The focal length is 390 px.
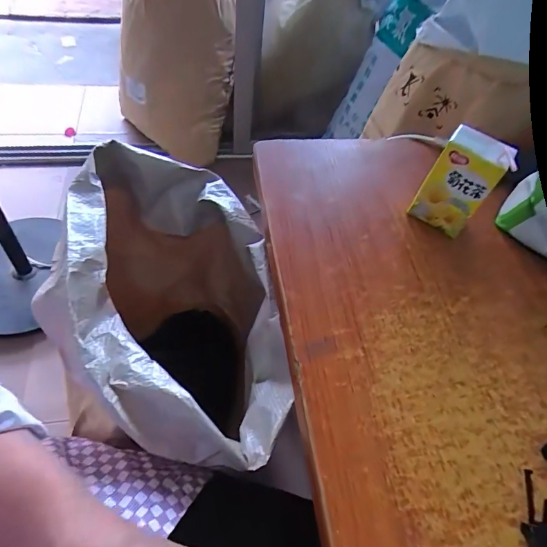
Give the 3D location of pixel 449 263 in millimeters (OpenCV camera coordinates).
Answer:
(202, -11, 451)

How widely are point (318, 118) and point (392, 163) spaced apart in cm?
80.4

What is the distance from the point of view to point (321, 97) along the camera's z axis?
1202mm

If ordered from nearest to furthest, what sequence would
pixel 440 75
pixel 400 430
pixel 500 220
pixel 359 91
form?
pixel 400 430
pixel 500 220
pixel 440 75
pixel 359 91

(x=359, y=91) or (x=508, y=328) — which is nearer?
(x=508, y=328)

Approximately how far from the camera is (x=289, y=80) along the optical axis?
45.67 inches

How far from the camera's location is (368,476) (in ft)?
1.050

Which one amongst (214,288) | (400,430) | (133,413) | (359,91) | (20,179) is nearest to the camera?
(400,430)

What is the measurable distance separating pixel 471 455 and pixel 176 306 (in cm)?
65.4

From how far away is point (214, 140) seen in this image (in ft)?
4.193

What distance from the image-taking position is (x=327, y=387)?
14.08 inches

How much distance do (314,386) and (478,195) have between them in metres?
0.265

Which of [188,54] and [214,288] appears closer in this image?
[214,288]

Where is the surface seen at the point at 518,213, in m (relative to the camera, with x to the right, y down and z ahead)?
(0.287, -0.070, 0.463)

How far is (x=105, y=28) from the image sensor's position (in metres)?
1.648

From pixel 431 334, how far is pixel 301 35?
0.951 metres

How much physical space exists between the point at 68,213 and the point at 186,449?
0.286 meters

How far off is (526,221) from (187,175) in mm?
432

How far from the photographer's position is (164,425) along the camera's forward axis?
1.289 feet

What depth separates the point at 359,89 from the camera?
1033 mm

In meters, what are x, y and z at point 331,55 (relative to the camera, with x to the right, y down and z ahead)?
(0.162, -0.610, 1.105)

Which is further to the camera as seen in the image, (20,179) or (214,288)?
(20,179)

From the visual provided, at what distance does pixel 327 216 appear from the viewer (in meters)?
0.469
